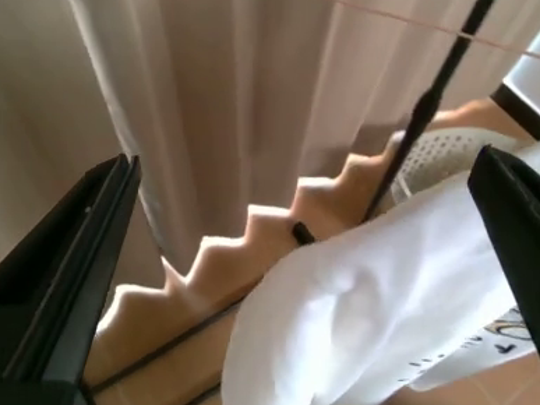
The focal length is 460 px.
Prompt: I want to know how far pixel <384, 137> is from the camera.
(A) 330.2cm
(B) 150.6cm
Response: B

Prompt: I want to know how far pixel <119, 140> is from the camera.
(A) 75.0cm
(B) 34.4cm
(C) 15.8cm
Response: A

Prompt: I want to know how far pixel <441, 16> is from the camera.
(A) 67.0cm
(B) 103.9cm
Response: B

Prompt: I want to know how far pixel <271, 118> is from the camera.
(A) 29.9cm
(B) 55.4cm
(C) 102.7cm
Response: C

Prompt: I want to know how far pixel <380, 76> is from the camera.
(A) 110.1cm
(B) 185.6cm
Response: A

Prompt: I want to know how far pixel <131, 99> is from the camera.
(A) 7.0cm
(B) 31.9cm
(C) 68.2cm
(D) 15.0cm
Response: C

